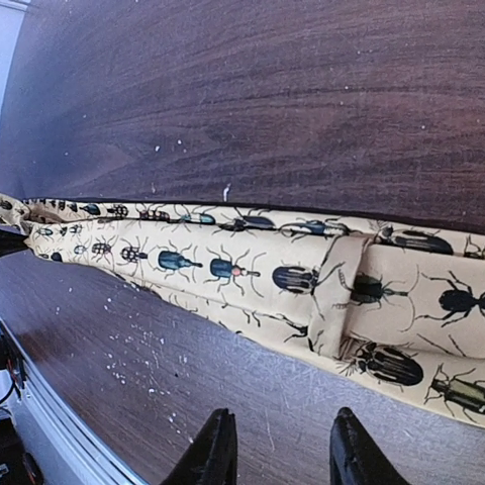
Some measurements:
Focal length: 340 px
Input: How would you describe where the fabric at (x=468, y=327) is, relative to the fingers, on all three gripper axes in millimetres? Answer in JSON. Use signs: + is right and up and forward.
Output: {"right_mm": 62, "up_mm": 21, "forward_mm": 17}
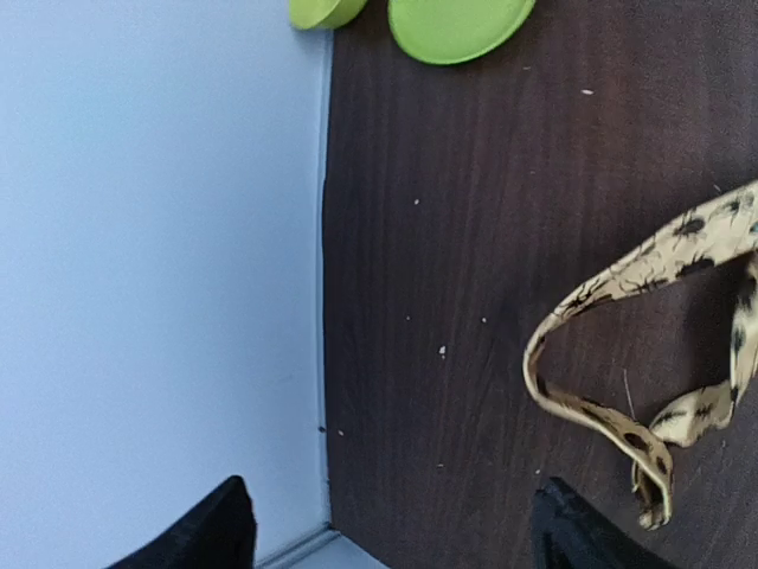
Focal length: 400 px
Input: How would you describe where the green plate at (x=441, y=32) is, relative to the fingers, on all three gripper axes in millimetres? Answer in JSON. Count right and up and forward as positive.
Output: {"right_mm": 42, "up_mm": 176, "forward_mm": 304}
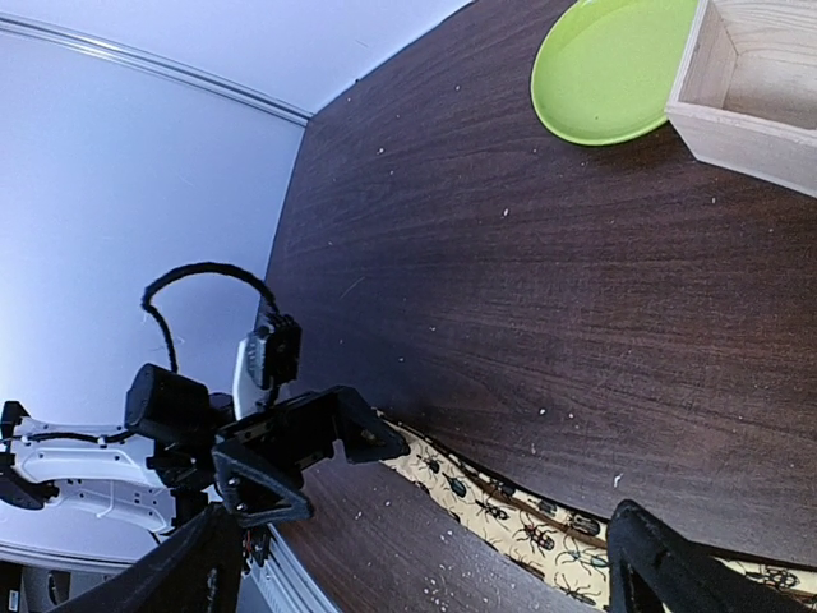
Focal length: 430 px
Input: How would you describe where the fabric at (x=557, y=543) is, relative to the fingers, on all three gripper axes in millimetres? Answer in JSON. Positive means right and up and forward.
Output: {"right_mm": 79, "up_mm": -123, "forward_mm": 77}
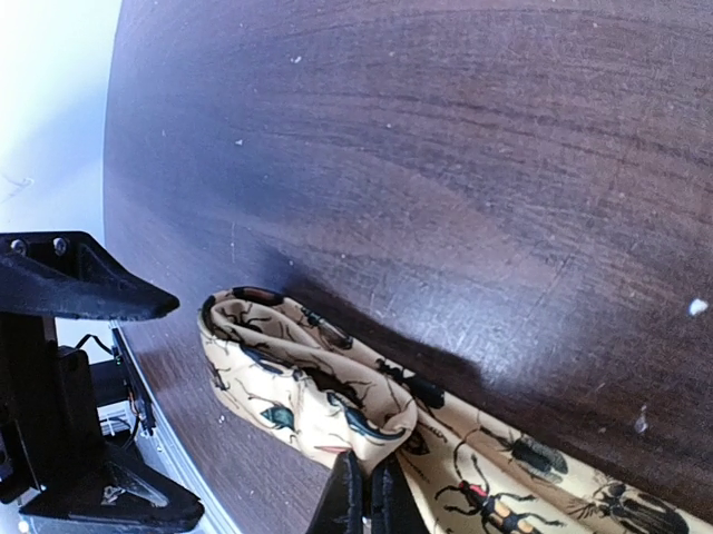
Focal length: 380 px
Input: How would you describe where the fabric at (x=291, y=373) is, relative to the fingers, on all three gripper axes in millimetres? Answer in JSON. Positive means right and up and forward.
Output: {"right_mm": -21, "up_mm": 21, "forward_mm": 15}
